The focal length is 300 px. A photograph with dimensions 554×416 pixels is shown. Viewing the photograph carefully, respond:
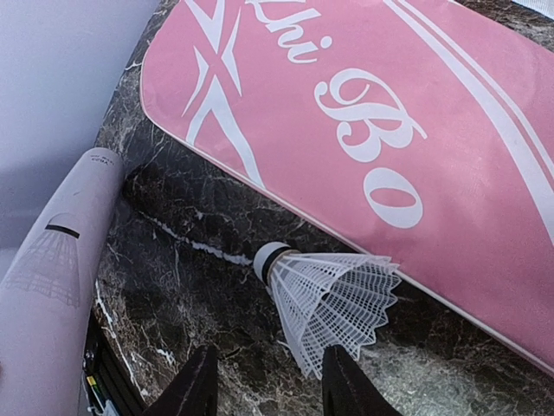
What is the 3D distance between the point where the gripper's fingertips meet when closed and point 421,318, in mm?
83

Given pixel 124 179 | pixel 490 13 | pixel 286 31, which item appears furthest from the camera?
pixel 124 179

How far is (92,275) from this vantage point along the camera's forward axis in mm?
175

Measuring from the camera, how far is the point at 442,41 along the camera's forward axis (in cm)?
12.7

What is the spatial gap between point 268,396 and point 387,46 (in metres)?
0.23

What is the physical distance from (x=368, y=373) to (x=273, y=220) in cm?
11.1

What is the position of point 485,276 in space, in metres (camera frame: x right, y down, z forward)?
(0.097, 0.030, 0.107)

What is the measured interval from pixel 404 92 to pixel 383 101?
0.045ft

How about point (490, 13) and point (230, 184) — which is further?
point (230, 184)

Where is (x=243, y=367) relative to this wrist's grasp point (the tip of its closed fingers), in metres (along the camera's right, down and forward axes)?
(-0.018, 0.059, 0.095)

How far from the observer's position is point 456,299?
0.11 metres

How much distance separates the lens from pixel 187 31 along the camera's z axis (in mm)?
302

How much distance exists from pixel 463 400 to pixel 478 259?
0.07m

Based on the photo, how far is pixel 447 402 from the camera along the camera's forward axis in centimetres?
10.9

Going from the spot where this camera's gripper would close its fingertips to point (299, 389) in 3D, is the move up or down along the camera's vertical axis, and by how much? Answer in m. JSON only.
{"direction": "down", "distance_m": 0.060}

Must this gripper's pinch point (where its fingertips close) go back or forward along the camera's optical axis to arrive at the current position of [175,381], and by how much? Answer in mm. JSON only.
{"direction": "back", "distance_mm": 25}

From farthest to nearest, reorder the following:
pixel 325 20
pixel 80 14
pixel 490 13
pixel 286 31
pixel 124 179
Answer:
pixel 80 14, pixel 124 179, pixel 286 31, pixel 325 20, pixel 490 13

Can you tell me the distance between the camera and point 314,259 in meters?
0.13

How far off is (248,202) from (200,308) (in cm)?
9.4

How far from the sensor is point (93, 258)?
187 mm

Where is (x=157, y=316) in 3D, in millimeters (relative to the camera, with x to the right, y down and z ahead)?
(-105, 102, 256)

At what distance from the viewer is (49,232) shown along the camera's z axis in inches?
6.41

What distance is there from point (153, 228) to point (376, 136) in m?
0.23

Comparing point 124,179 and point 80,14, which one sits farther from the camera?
point 80,14

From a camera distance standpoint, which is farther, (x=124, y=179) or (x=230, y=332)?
(x=124, y=179)

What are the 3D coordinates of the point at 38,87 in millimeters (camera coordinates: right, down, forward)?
(-407, -214, 384)

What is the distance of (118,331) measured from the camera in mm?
303
